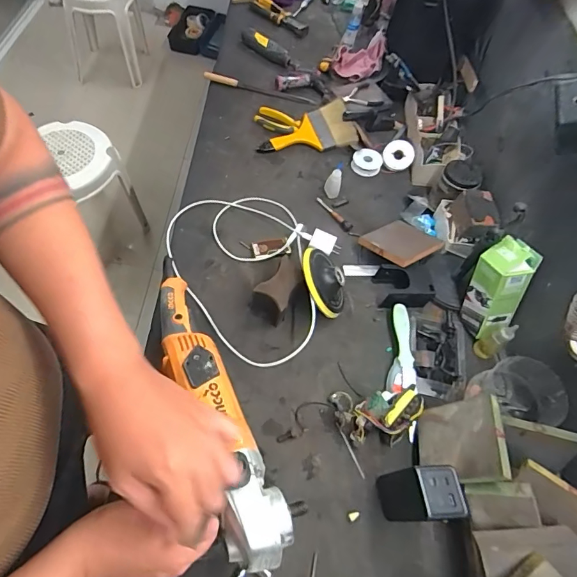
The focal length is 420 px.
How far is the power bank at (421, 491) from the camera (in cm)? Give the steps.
Edge pixels: (376, 494), (464, 492)
True size across the line of sight ≈ 10.7 cm
Size in pixels = √((464 − 376)² + (494 − 492)²) = 88 px
Distance from the camera = focal length × true size ÷ size in pixels = 420 × 10.7 ÷ 88 = 51.1 cm
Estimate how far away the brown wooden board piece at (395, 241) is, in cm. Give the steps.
Edge pixels: (358, 239), (442, 246)
True size across the line of sight ≈ 15.6 cm
Size in pixels = √((442 − 358)² + (246 − 239)²) = 84 px
Distance from the camera = focal length × true size ÷ size in pixels = 420 × 15.6 ÷ 84 = 78.0 cm
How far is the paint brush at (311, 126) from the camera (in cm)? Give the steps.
Edge pixels: (257, 151), (345, 107)
True size across the line of sight ≈ 21.9 cm
Size in pixels = √((345 − 257)² + (151 − 107)²) = 98 px
Distance from the camera = focal length × true size ÷ size in pixels = 420 × 21.9 ÷ 98 = 93.9 cm
